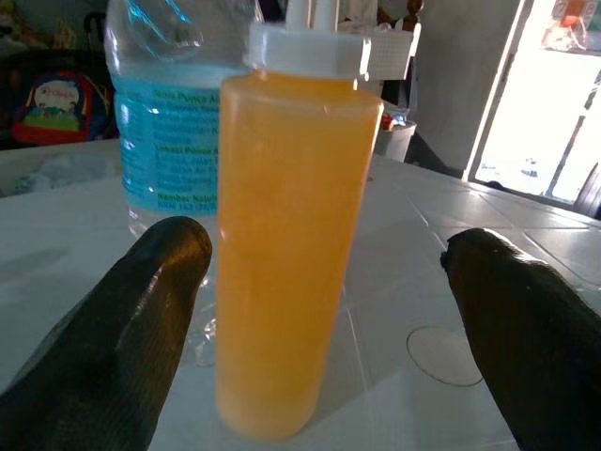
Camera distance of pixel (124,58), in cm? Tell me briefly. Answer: Pixel (124,58) is at a depth of 13.5 centimetres.
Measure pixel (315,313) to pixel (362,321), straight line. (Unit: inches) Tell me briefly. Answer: A straight line from pixel (315,313) to pixel (362,321) would be 4.2 inches long.
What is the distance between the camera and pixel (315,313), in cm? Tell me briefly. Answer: In camera coordinates, pixel (315,313) has a depth of 13.8 centimetres.
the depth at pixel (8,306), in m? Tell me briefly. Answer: Pixel (8,306) is at a depth of 0.211 metres.
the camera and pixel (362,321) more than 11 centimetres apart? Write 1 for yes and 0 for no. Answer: 1
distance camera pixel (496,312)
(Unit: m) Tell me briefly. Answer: Measured from the camera, pixel (496,312) is 0.078 metres away.
